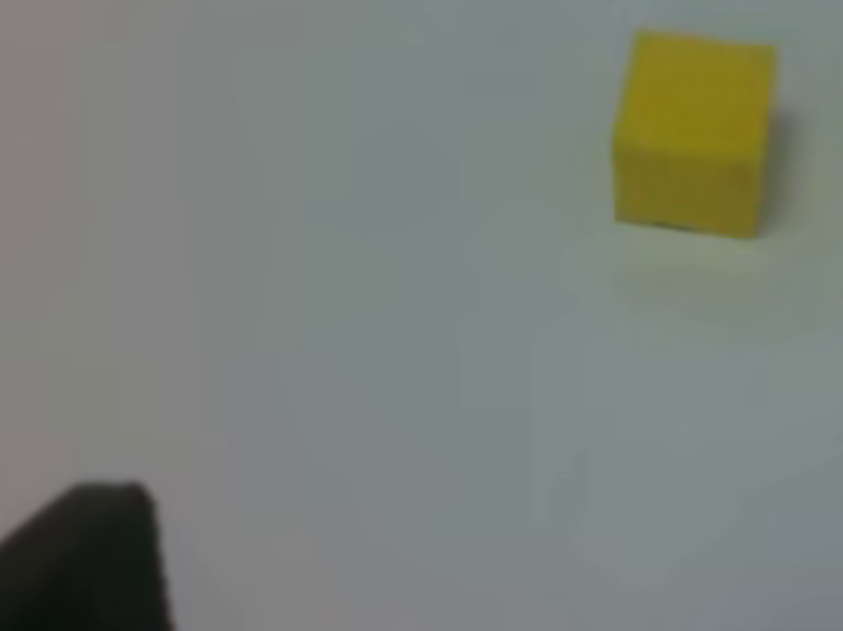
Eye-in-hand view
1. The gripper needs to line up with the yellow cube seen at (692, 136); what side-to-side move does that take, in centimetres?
2.5 centimetres to the right, approximately.
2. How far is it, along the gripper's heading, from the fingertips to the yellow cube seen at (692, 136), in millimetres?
That'd be 261 millimetres.
